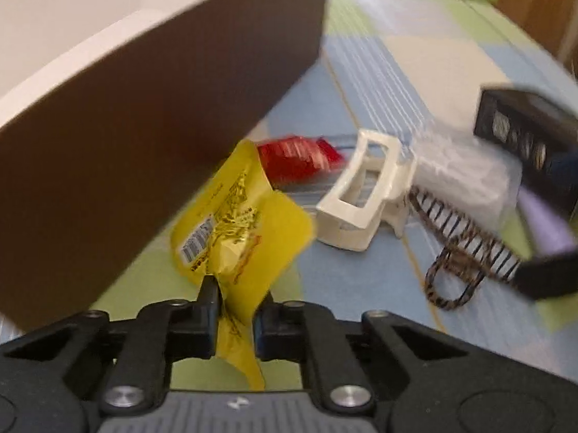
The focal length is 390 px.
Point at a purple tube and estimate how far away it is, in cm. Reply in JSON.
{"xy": [548, 230], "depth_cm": 18.8}
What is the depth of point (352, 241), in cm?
20.3
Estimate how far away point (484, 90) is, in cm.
25.3
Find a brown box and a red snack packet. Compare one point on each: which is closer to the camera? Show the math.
Brown box: pixel (43, 123), depth ≈ 11.9 cm
Red snack packet: pixel (292, 158), depth ≈ 23.1 cm
Compare the depths: 11.9 < 23.1
Closer: brown box
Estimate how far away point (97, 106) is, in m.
0.139
